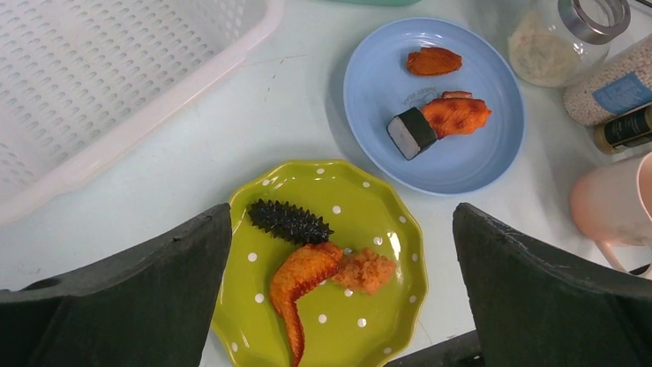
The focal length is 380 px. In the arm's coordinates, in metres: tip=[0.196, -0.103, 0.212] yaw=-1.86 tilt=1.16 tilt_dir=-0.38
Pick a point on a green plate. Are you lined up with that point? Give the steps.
Green plate: pixel (328, 187)
Where the gripper would land if lowered vertically: (305, 244)
Error right in the image ≈ 0.023 m
Error up in the image ≈ 0.055 m
Image right, in the arm's axes = (cos(yaw), sin(yaw)) = (cos(-1.86), sin(-1.86)) = (-0.285, -0.958)
Image up, in the arm's axes = (-sin(yaw), cos(yaw)) = (0.958, -0.285)
Move = error right * image right + error up * image up = 0.023 * (-0.285, -0.958) + 0.055 * (0.958, -0.285) = (0.046, -0.038) m
Goal = tip + move = (0.196, -0.103) + (0.046, -0.038) = (0.242, -0.141) m
Length of the move = sqrt(0.046^2 + (-0.038)^2) = 0.060 m
Lined up (within 0.02 m)? 0.060 >= 0.02, so no
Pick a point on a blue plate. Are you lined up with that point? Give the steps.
Blue plate: pixel (466, 161)
Where the gripper would land if lowered vertically: (305, 244)
Error right in the image ≈ 0.170 m
Error up in the image ≈ 0.089 m
Image right, in the arm's axes = (cos(yaw), sin(yaw)) = (cos(-1.86), sin(-1.86)) = (-0.285, -0.958)
Image up, in the arm's axes = (-sin(yaw), cos(yaw)) = (0.958, -0.285)
Move = error right * image right + error up * image up = 0.170 * (-0.285, -0.958) + 0.089 * (0.958, -0.285) = (0.037, -0.188) m
Goal = tip + move = (0.196, -0.103) + (0.037, -0.188) = (0.233, -0.291) m
Length of the move = sqrt(0.037^2 + (-0.188)^2) = 0.192 m
Lined up (within 0.02 m)? 0.192 >= 0.02, so no
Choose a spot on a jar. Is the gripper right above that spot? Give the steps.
Jar: pixel (575, 17)
Where the gripper would land if lowered vertically: (305, 244)
Error right in the image ≈ 0.248 m
Error up in the image ≈ 0.208 m
Image right, in the arm's axes = (cos(yaw), sin(yaw)) = (cos(-1.86), sin(-1.86)) = (-0.285, -0.958)
Image up, in the arm's axes = (-sin(yaw), cos(yaw)) = (0.958, -0.285)
Move = error right * image right + error up * image up = 0.248 * (-0.285, -0.958) + 0.208 * (0.958, -0.285) = (0.129, -0.297) m
Goal = tip + move = (0.196, -0.103) + (0.129, -0.297) = (0.325, -0.400) m
Length of the move = sqrt(0.129^2 + (-0.297)^2) = 0.324 m
Lined up (within 0.02 m)? 0.324 >= 0.02, so no
